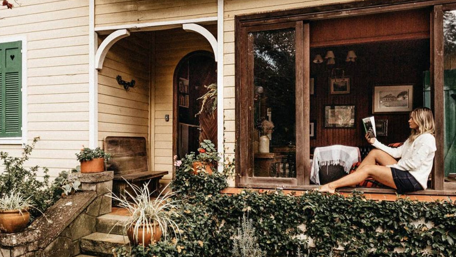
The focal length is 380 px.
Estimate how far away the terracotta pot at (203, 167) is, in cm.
465.2
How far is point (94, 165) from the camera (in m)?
5.172
